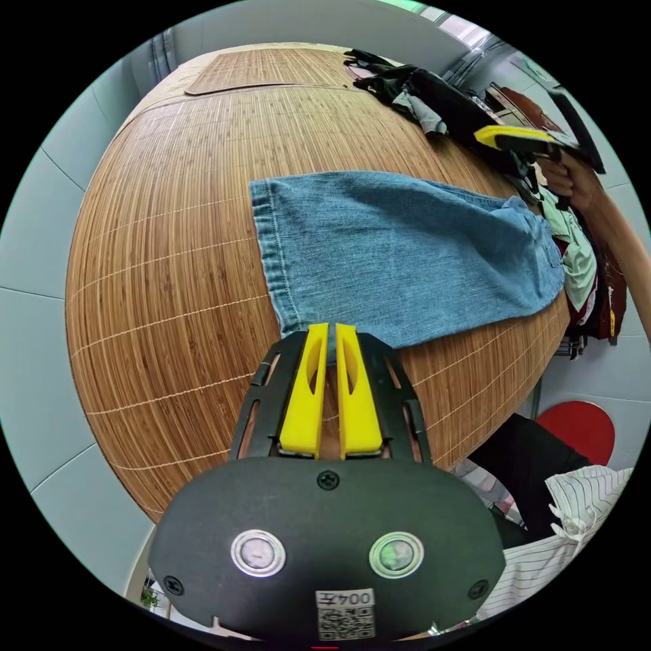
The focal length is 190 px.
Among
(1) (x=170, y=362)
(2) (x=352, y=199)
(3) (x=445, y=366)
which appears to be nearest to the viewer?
(1) (x=170, y=362)

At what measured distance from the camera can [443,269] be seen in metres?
0.26

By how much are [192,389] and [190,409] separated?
24 mm

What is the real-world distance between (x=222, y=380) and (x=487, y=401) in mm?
472

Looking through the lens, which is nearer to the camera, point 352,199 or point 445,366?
point 352,199

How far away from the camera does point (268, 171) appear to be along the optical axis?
21.2 centimetres

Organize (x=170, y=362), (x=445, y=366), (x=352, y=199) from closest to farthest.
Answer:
(x=170, y=362), (x=352, y=199), (x=445, y=366)

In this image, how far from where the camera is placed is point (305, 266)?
0.703ft

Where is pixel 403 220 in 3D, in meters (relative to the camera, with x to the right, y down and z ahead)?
(0.116, -0.170, 0.248)

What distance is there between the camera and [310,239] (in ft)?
0.70

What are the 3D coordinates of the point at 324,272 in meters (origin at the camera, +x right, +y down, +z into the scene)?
(-0.004, -0.070, 0.220)

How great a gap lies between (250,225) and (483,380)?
18.67 inches

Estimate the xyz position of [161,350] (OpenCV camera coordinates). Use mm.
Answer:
(-185, 21, 165)

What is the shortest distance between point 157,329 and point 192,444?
0.14m

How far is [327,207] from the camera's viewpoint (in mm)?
216

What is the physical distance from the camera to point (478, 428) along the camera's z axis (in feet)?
0.96

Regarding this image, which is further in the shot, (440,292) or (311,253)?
(440,292)

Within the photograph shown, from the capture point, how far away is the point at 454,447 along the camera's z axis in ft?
0.90

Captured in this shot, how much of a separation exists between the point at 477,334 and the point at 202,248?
451 millimetres

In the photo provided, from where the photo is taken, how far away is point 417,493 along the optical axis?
0.04m

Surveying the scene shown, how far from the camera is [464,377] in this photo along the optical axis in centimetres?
28.0

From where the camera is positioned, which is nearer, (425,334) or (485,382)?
(425,334)

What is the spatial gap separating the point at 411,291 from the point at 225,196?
286 mm
